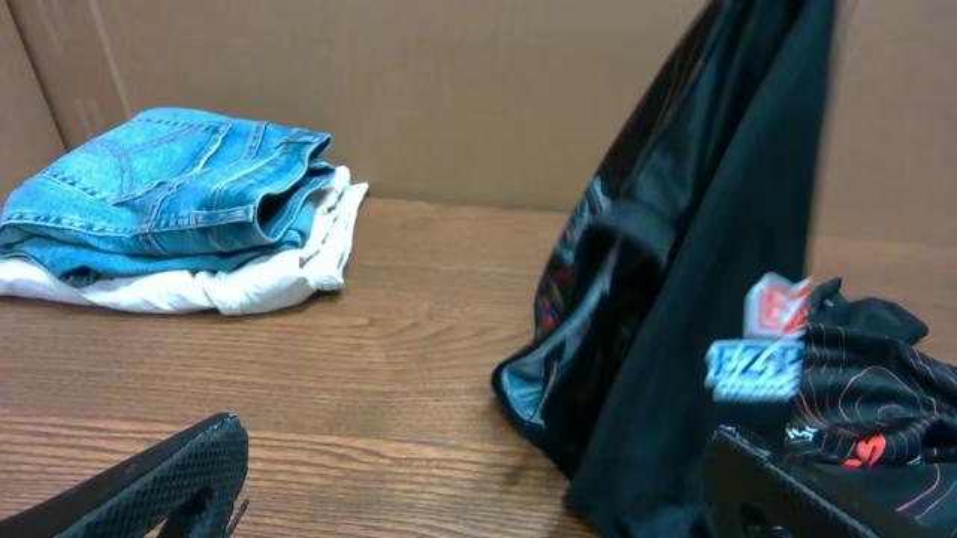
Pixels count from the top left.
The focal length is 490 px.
Regarding the picture, is the fabric near x=872, y=428 down or up from the cloth near x=274, y=283?
Answer:
down
left or right: which way must the fabric near x=872, y=428 shift to be centred horizontally in the frame?
Answer:
left
Imagine someone sliding the cloth near x=274, y=283 over to the fabric near x=872, y=428. Right or left, in the image?
Answer:
right
